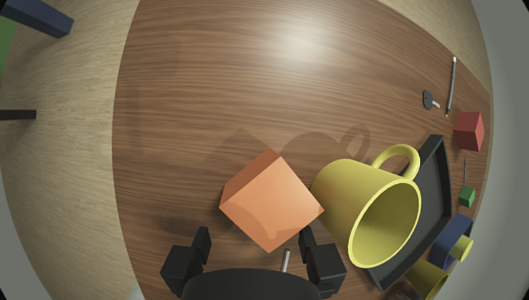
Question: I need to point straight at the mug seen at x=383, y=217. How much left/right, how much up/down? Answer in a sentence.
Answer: Correction is 13.2 centimetres right and 0.4 centimetres up.

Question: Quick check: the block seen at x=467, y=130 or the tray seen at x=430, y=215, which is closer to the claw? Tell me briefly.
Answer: Nearer: the tray

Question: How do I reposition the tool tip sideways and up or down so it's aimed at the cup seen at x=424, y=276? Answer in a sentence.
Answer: Move the gripper 29.5 centimetres right and 15.4 centimetres down.

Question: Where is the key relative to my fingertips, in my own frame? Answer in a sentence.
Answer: Move the gripper 25.6 centimetres right, 13.0 centimetres up and 7.9 centimetres forward.

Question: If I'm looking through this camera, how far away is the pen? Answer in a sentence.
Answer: The depth is 19.6 centimetres.

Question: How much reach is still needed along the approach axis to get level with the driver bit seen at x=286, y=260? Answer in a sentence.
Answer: It's 2.3 centimetres.

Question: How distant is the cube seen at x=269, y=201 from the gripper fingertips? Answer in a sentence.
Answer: I estimate 4.9 centimetres.

